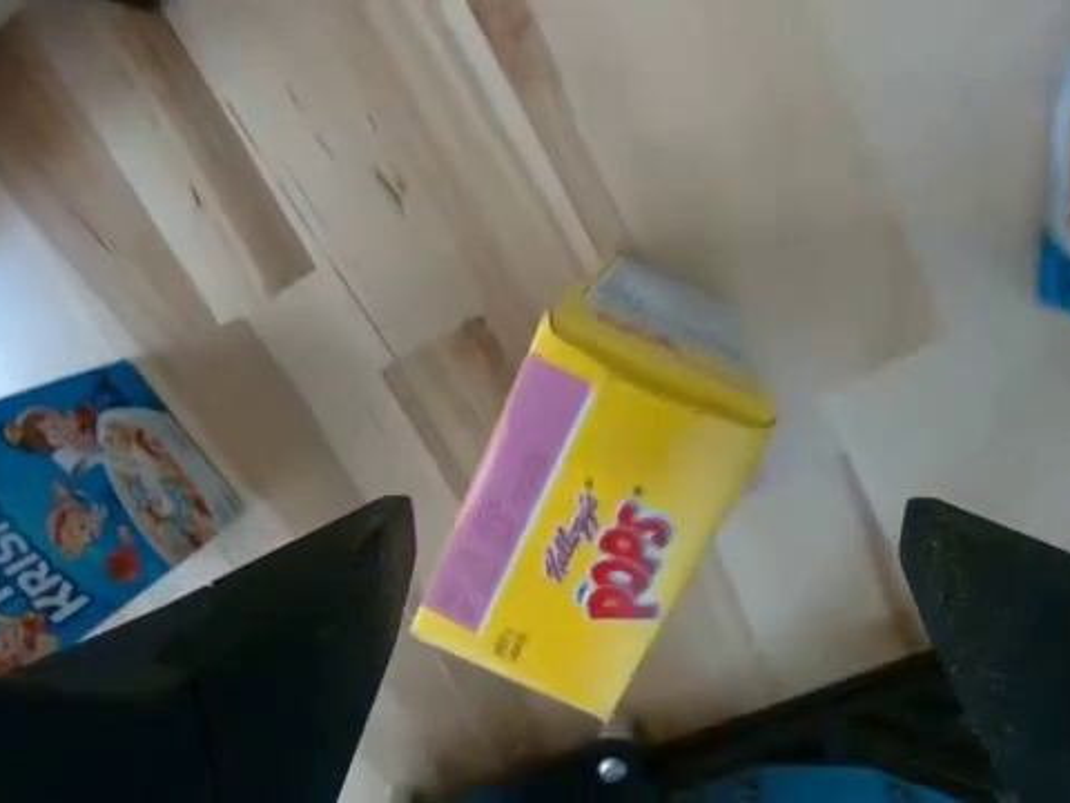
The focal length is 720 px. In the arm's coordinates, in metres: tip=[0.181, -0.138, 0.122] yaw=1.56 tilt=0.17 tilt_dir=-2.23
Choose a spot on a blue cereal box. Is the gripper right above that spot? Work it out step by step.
Blue cereal box: at (54, 489)
Where the gripper would land: (674, 492)
Offset right in the image ≈ -0.189 m
Offset up in the image ≈ -0.030 m
Image right, in the arm's axes = (cos(yaw), sin(yaw)) = (cos(1.56), sin(1.56)) = (0.011, 1.000)
Image up, in the arm's axes = (-sin(yaw), cos(yaw)) = (-1.000, 0.011)
Move = offset right × image right + offset up × image up = -0.189 × (0.011, 1.000) + (-0.030) × (-1.000, 0.011) = (0.028, -0.189) m
Target = tip + move = (0.181, -0.138) + (0.028, -0.189) = (0.209, -0.327) m
Length of the move = √(0.028² + (-0.189)²) = 0.191 m
Lined up (within 0.02 m)? 0.191 ≥ 0.02, so no
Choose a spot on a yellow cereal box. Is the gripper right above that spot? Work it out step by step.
Yellow cereal box: at (638, 413)
Where the gripper would land: (674, 492)
Offset right in the image ≈ -0.006 m
Offset up in the image ≈ 0.015 m
Image right, in the arm's axes = (cos(yaw), sin(yaw)) = (cos(1.56), sin(1.56)) = (0.011, 1.000)
Image up, in the arm's axes = (-sin(yaw), cos(yaw)) = (-1.000, 0.011)
Move = offset right × image right + offset up × image up = -0.006 × (0.011, 1.000) + 0.015 × (-1.000, 0.011) = (-0.015, -0.006) m
Target = tip + move = (0.181, -0.138) + (-0.015, -0.006) = (0.166, -0.144) m
Length of the move = √((-0.015)² + (-0.006)²) = 0.016 m
Lined up (within 0.02 m)? 0.016 < 0.02, so yes
